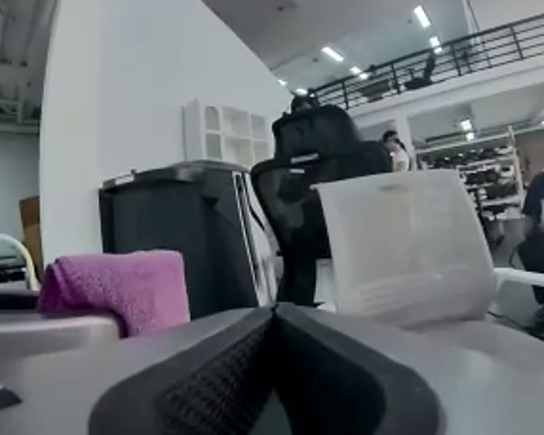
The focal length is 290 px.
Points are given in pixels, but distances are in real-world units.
[request] If I drew a straight line from the point at (531,152) to the point at (84,94), how long would it be? Roughly is fine. Say it as you would aloud.
[reply] Six thousand three hundred eighty-five millimetres.
[request] Can you tell me whether the point at (265,263) or the point at (122,238) is closer to the camera?
[reply] The point at (122,238).
[request] Which one's nearer, the point at (175,105) or the point at (531,152)?
[reply] The point at (175,105).
[request] Please tell me whether the point at (84,94) or the point at (280,160) is farther from the camera.
[reply] The point at (84,94).
[request] Estimate the true distance between the point at (280,160) and the point at (122,238). Roughly is fine. Say it as you would aloud.
[reply] Seven hundred seventy-nine millimetres.
[request] what is distance of the point at (42,192) to the camera
Roughly is fine. Say it as you would aloud.
[reply] One thousand fifty millimetres.
[request] Distance of the point at (175,105) relative to the point at (265,263)? Roughly is fine. Say it as you would aloud.
[reply] One thousand eight hundred fifty-three millimetres.
